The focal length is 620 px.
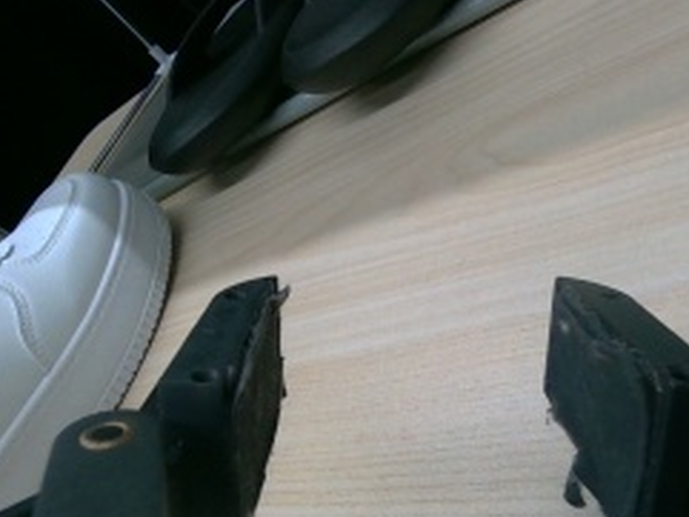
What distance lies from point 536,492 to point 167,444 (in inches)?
3.06

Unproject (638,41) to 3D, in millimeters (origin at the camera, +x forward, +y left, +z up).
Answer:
(179, -85, 63)

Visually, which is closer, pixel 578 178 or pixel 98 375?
pixel 578 178

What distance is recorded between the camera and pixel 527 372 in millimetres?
135

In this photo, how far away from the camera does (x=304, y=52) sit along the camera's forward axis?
9.93 inches

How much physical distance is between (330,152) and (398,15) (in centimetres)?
6.4

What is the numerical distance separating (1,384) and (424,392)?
167 millimetres

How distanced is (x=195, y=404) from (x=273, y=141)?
262mm

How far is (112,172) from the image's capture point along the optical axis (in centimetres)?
50.0

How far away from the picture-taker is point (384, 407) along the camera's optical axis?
0.158 m

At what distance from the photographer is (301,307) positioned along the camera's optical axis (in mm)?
212

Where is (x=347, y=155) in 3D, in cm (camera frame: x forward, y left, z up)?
(25.7, -0.1, 4.2)

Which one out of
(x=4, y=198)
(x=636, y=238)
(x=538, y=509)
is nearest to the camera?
(x=538, y=509)

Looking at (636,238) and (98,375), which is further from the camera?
(98,375)

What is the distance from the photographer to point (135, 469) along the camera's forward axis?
0.204 feet

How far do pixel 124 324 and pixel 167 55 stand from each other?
0.450 m

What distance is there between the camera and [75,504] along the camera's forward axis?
58mm

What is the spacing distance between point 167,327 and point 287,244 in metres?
0.071

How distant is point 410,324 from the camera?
0.170m

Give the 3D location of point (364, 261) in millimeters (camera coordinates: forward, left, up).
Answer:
(203, -7, -1)

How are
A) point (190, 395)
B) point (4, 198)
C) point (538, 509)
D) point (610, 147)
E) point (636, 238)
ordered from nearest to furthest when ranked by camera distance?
1. point (190, 395)
2. point (538, 509)
3. point (636, 238)
4. point (610, 147)
5. point (4, 198)

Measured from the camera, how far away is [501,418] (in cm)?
13.3

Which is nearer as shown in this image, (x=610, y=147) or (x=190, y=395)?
(x=190, y=395)
